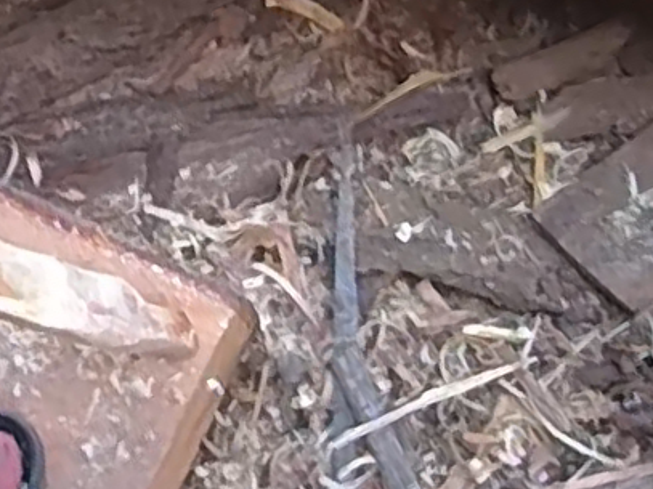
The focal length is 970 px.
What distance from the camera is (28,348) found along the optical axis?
678 millimetres

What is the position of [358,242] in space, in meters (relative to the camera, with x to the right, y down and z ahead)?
(0.029, -0.002, 0.871)

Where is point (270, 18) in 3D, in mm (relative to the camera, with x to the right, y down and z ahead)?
(-57, -228, 964)

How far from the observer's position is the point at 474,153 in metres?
0.933

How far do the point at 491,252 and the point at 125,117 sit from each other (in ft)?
1.216

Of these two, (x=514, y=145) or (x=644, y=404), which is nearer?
(x=644, y=404)

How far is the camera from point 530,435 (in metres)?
0.841

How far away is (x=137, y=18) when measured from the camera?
3.073 ft

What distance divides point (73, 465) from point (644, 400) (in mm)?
472

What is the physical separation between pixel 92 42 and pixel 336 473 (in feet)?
1.517

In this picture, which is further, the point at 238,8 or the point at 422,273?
the point at 238,8

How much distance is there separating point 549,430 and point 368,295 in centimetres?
19.3

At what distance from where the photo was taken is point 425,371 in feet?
2.793

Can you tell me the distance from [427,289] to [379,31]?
0.274m

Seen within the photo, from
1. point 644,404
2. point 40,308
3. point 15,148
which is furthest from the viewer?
point 15,148

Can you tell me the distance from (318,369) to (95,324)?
1.290ft

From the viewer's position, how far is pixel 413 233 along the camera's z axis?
2.864ft

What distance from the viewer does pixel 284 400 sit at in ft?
2.826

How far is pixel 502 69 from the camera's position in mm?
937

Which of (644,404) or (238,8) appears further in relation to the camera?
(238,8)

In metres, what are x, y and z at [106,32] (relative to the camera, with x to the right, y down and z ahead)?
(-0.213, -0.205, 0.932)

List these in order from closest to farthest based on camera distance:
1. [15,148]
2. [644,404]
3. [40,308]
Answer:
[40,308] < [644,404] < [15,148]

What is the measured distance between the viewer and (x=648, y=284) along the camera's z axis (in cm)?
84.1
